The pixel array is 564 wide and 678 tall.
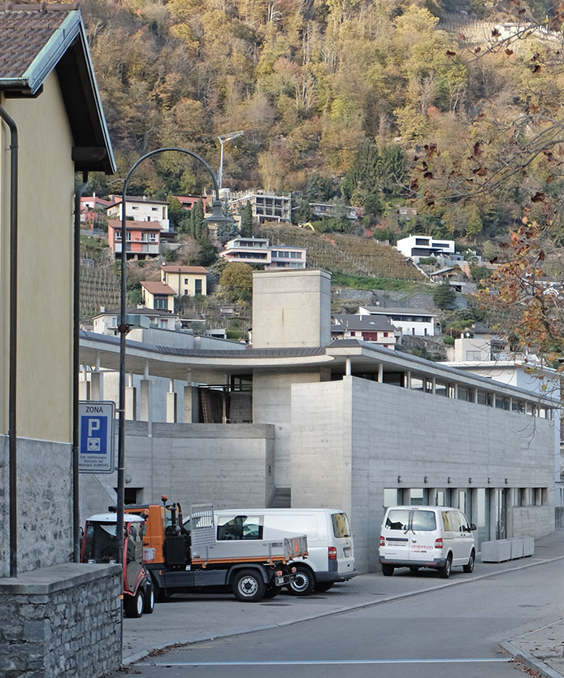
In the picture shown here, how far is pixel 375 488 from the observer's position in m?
42.6

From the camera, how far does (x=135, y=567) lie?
25066mm

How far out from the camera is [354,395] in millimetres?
40550

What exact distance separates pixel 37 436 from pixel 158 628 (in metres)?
9.00

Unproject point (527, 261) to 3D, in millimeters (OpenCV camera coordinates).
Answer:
(3060, -966, 15213)

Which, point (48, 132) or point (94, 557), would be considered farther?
point (94, 557)

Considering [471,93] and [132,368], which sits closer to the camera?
[471,93]

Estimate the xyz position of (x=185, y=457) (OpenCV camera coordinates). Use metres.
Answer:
(-3.30, 4.06, 42.11)

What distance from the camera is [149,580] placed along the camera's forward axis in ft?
85.8

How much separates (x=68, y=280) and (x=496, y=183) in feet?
30.0

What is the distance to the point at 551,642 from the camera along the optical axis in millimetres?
18682

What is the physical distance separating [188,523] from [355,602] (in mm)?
4436

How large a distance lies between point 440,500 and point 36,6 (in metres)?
37.2

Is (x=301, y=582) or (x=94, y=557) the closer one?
(x=94, y=557)

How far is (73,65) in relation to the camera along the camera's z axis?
16.1 meters

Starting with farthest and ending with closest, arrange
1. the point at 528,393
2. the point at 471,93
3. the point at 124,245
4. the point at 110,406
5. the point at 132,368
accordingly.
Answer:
the point at 528,393, the point at 132,368, the point at 471,93, the point at 124,245, the point at 110,406

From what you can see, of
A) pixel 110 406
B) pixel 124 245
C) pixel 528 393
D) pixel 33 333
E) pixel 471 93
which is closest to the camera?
pixel 33 333

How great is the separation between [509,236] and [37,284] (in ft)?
19.8

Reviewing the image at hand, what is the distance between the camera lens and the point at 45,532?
1506 cm

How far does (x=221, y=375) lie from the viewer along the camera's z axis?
51.1 metres

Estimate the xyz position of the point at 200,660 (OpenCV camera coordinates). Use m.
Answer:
(-1.17, 4.62, 17.59)

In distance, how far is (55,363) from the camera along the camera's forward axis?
1605 cm

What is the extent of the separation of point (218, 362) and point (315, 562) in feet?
51.2
